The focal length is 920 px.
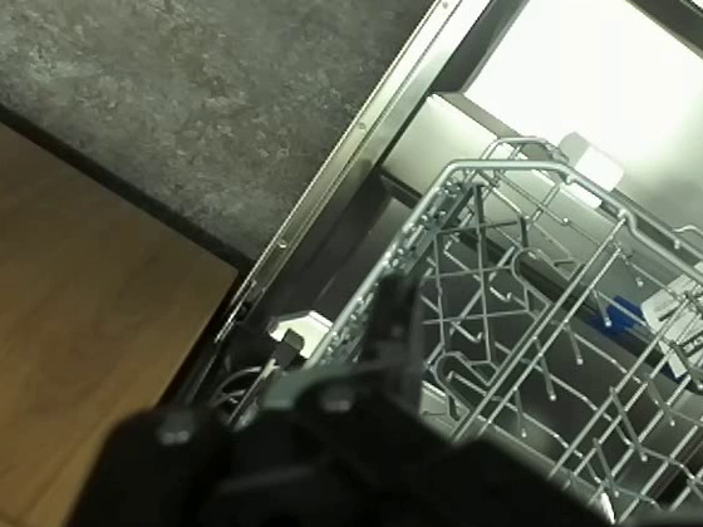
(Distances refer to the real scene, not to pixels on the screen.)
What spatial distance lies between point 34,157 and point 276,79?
12.38 inches

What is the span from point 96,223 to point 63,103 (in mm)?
270

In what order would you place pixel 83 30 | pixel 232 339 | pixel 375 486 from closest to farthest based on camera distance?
pixel 375 486 → pixel 232 339 → pixel 83 30

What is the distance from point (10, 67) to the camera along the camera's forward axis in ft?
4.17

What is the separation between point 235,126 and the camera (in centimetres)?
127.7

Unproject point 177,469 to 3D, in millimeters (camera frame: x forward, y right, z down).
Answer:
(107, -19, 22)

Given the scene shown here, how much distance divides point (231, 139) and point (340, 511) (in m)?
1.19

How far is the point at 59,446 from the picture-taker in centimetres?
71.7

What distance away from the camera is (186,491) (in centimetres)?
10.4

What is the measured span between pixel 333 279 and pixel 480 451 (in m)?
0.92

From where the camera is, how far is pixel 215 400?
3.009 feet

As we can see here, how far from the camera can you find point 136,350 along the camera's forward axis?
0.89 m

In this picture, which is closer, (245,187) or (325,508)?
(325,508)

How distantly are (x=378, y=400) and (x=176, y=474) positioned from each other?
2.6 cm

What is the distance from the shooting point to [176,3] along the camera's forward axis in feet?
4.05

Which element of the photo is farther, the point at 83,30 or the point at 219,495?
the point at 83,30

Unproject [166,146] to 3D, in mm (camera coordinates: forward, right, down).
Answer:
(1290, -247, -161)

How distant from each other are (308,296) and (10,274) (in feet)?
0.96

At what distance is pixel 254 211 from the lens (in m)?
1.31

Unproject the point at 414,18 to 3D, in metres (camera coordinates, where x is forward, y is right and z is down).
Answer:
(1.218, 0.085, -0.330)

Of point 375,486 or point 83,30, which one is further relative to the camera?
point 83,30

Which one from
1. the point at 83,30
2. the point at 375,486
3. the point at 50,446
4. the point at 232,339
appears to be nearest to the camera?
the point at 375,486

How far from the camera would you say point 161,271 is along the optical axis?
1.08m
